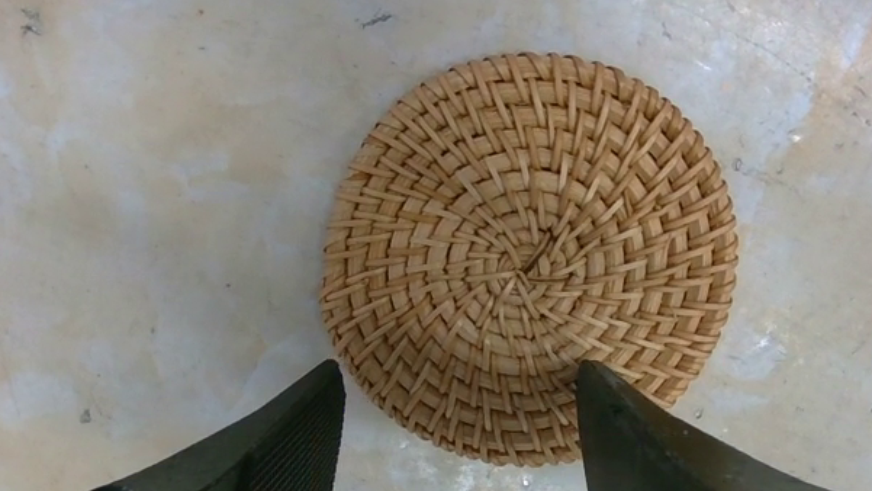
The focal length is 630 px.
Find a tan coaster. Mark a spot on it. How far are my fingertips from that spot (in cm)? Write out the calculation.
Where the fingertips would meet: pixel (460, 378), depth: about 14.9 cm
Tan coaster: pixel (530, 253), depth: about 14.6 cm
Ahead = object depth - fingertip depth = 14.6 - 14.9 = -0.3 cm
Right of the fingertips: about 1.6 cm
Down from the fingertips: about -2.9 cm
Distance = sqrt(ahead^2 + right^2 + down^2) = sqrt((-0.3)^2 + 1.6^2 + (-2.9)^2) = 3.3 cm
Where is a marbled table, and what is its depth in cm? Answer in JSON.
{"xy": [54, 166], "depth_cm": 15.6}
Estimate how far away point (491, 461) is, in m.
0.158
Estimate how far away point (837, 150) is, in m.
0.144
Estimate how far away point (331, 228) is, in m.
0.151
